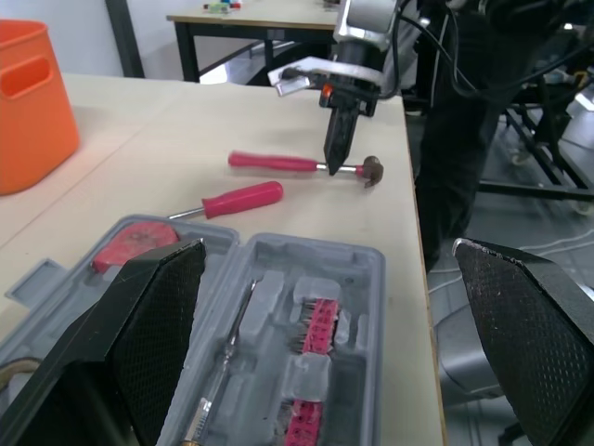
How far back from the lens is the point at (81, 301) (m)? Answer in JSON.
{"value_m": 0.271}
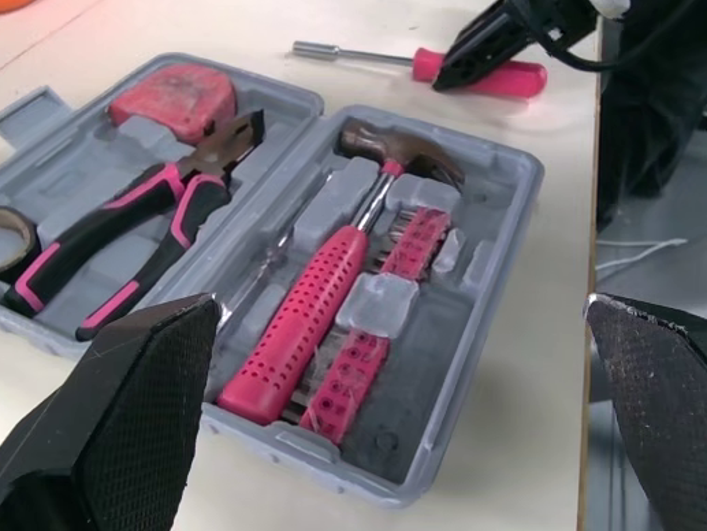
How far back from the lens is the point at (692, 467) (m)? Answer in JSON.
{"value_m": 0.070}
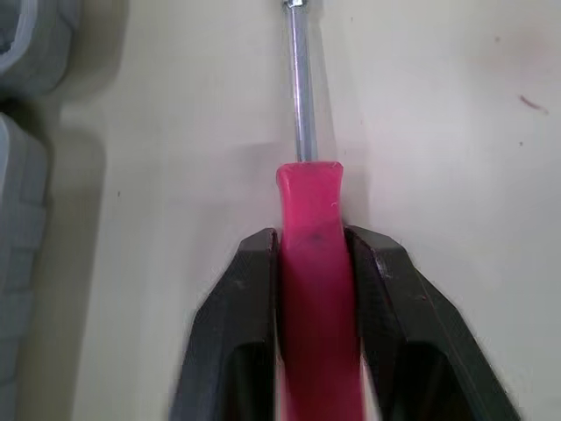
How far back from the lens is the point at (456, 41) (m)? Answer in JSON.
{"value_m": 0.108}
